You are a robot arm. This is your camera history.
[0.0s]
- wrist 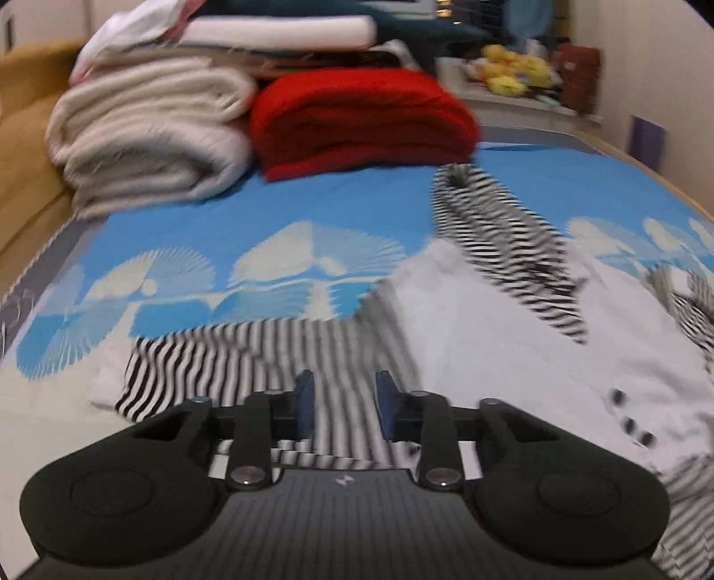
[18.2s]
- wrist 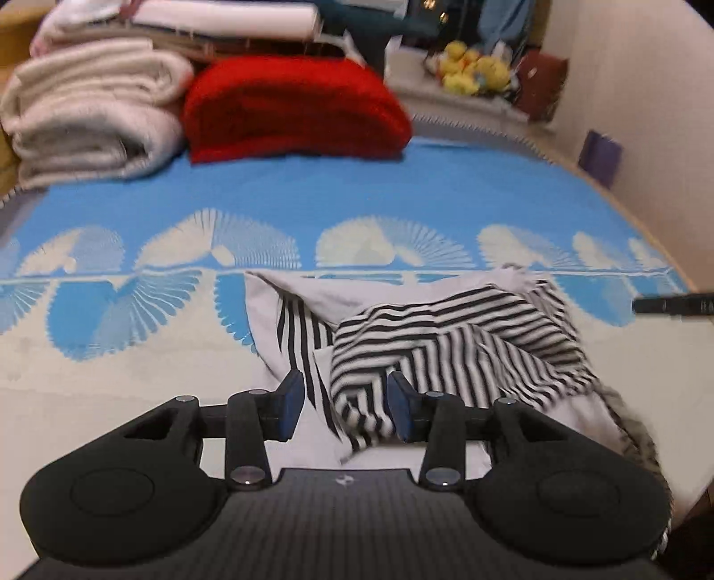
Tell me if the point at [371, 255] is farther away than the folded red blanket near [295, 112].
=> No
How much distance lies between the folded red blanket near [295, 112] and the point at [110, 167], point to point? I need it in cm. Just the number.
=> 46.4
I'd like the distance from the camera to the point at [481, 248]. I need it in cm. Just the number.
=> 57.1
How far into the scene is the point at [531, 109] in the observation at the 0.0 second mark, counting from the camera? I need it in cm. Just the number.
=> 109.7
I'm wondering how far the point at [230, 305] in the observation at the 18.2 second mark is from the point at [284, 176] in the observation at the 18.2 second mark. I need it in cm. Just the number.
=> 38.8
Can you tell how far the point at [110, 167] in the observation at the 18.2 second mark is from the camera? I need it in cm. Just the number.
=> 59.8
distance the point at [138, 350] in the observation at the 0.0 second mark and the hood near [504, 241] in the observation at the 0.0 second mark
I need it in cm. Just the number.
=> 54.5
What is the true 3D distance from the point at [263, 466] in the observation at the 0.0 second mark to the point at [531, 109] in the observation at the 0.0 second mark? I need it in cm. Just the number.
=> 155.8
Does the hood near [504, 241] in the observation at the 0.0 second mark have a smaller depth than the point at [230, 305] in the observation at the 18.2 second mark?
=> No
